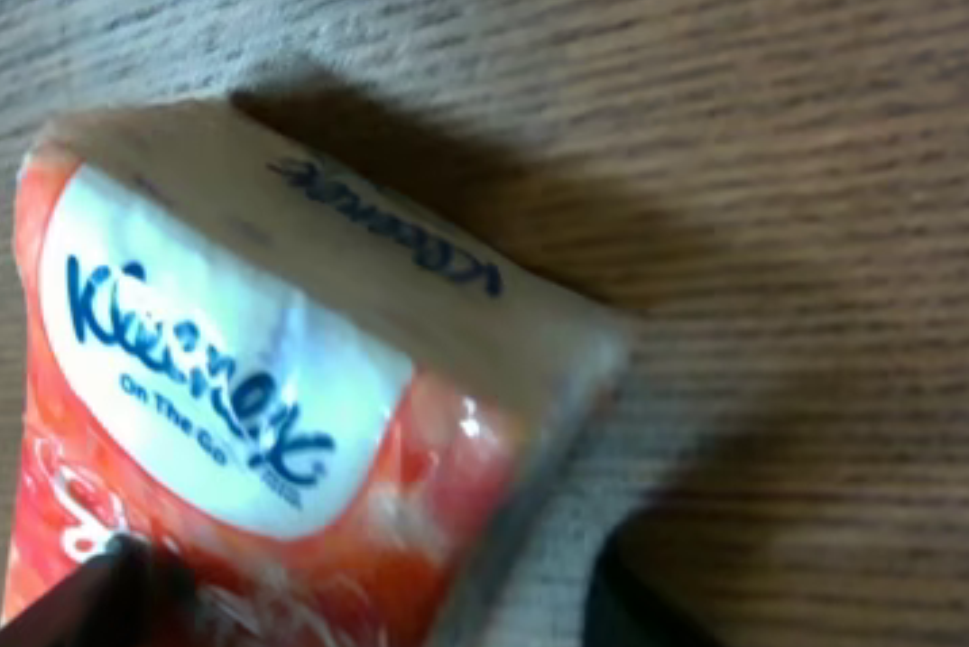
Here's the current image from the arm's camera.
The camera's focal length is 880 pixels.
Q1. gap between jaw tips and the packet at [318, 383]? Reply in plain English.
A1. Looks like 34 mm.

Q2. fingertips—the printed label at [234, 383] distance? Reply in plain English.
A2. Looks like 34 mm.

